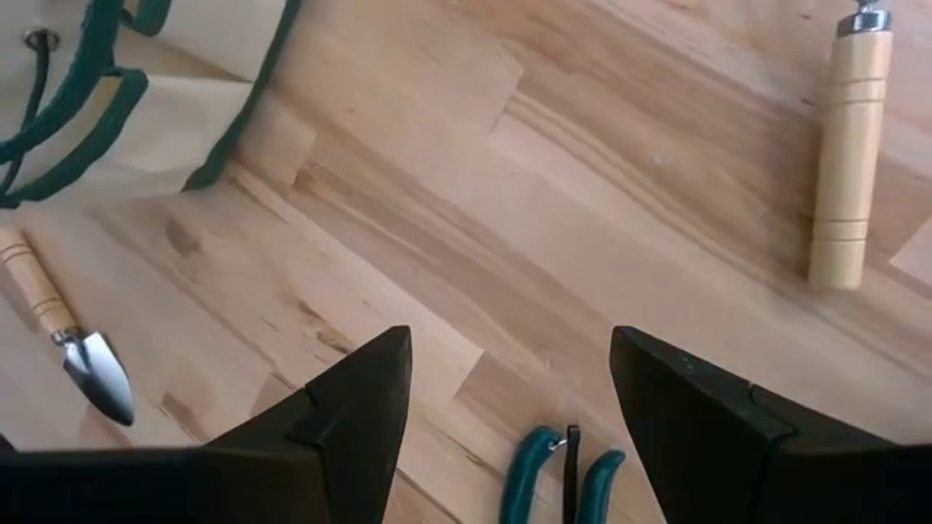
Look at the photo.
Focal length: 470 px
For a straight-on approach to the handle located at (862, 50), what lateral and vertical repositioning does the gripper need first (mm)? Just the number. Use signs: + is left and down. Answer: -126, -68
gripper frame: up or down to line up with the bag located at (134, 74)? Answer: up
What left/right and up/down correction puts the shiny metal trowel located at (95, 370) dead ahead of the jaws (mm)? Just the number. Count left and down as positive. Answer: +285, +136
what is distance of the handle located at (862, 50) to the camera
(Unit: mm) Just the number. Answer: 165
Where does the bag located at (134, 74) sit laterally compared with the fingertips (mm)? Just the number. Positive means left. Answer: +142
